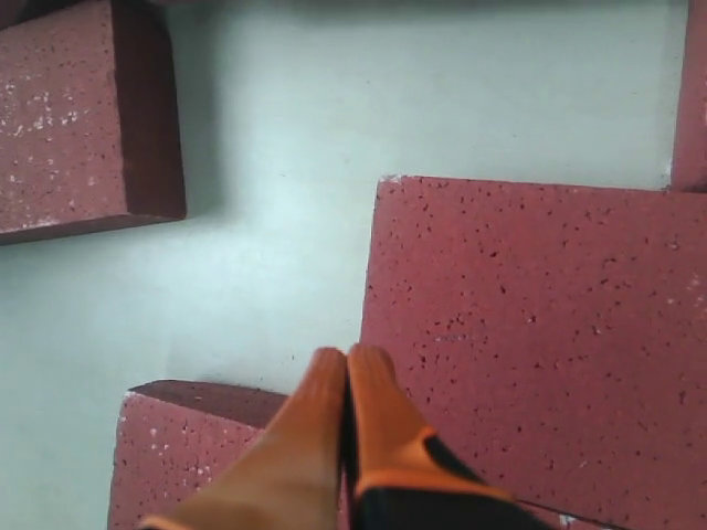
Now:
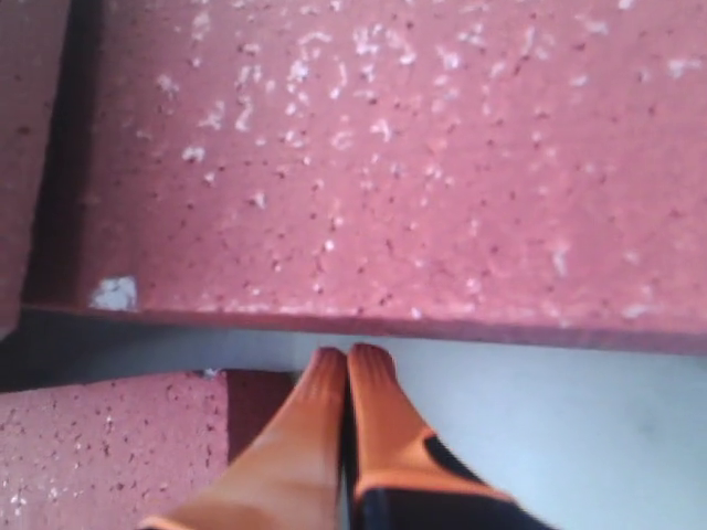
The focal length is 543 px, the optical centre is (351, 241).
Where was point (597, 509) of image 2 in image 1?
[438, 58]
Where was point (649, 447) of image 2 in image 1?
[469, 18]
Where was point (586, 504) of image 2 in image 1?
[432, 56]
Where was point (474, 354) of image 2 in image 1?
out of view
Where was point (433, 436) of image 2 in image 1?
on the gripper
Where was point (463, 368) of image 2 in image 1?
out of view
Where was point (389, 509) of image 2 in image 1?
on the gripper
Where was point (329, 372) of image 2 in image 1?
on the gripper
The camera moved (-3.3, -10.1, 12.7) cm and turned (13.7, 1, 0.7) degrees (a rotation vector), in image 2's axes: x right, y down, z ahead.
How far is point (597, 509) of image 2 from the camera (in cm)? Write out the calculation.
Match in image 1: (438, 58)
Lens distortion: small
Without the rotation = (438, 58) rotated by (-13.7, -1, -0.7) degrees = (423, 194)
Parallax in y = 194 - 509 = -315 px
Pixels from centre = 194 - 241 = -47 px
Depth = (focal length * move down - pixels from centre * move ahead) / parallax = (543 * (-10.1) - (-47) * 12.7) / (-315) = (-5484.3 - (-596.9)) / (-315) = -4887.4 / (-315) = 15.5 cm
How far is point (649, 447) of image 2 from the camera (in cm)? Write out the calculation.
Match in image 1: (469, 18)
Lens distortion: small
Without the rotation = (469, 18) rotated by (-13.7, -1, -0.7) degrees = (450, 158)
Parallax in y = 158 - 447 = -289 px
Pixels from centre = 158 - 241 = -83 px
Depth = (focal length * move down - pixels from centre * move ahead) / parallax = (543 * (-10.1) - (-83) * 12.7) / (-289) = (-5484.3 - (-1054.1)) / (-289) = -4430.2 / (-289) = 15.3 cm
